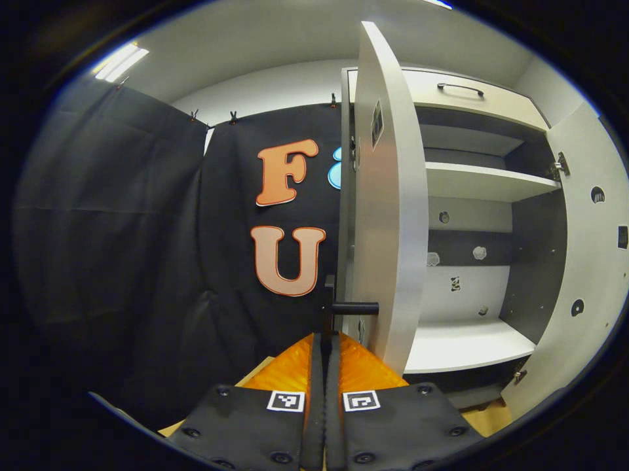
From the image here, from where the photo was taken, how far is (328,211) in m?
0.760

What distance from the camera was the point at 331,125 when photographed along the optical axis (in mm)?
766

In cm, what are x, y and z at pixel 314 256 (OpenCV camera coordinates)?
(-0.2, 8.7, 77.3)

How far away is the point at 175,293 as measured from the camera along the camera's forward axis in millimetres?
661

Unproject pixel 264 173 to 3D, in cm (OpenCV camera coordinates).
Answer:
(-21.3, -30.0, 83.3)

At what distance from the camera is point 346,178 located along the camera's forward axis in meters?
0.318

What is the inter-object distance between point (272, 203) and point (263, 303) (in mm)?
486

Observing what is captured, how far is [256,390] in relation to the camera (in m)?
0.062

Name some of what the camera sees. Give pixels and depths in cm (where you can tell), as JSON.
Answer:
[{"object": "drawer", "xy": [460, 91]}, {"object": "pale grey shoe cabinet", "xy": [467, 180], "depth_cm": 31.6}]

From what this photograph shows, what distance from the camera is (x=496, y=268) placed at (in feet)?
1.444

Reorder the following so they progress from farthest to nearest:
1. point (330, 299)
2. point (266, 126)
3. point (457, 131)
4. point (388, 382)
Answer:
point (266, 126), point (457, 131), point (330, 299), point (388, 382)

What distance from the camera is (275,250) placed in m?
0.815

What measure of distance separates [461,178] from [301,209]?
57.6 centimetres

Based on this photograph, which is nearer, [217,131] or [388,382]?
[388,382]

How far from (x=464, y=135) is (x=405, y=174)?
0.497m

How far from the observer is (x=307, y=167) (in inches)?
30.86

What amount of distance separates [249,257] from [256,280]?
0.389 feet
